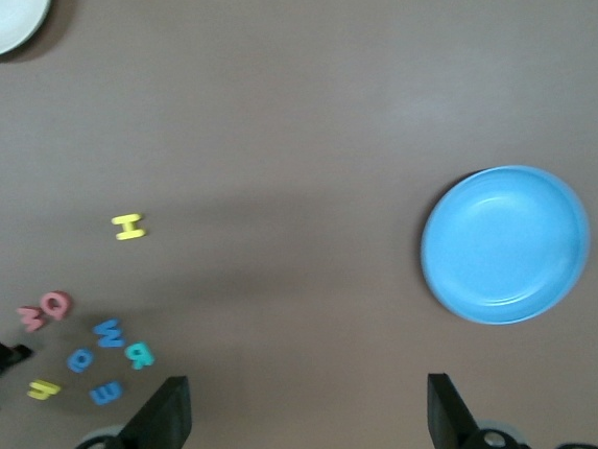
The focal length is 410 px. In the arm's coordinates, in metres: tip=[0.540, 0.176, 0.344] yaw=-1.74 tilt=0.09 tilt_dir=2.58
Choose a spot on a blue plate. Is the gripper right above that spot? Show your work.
Blue plate: at (506, 236)
Going straight down, the gripper lands at: (334, 226)
Offset right in the image ≈ 0.214 m
Offset up in the image ≈ -0.014 m
Image right, in the arm's axes = (cos(yaw), sin(yaw)) = (cos(-1.74), sin(-1.74)) = (-0.168, -0.986)
Image up, in the arm's axes = (-sin(yaw), cos(yaw)) = (0.986, -0.168)
Move = offset right × image right + offset up × image up = 0.214 × (-0.168, -0.986) + (-0.014) × (0.986, -0.168) = (-0.050, -0.209) m
New position = tip + move = (0.540, 0.176) + (-0.050, -0.209) = (0.490, -0.033) m
Length of the move = √((-0.050)² + (-0.209)²) = 0.215 m
Lined up (within 0.02 m)? 0.215 ≥ 0.02, so no
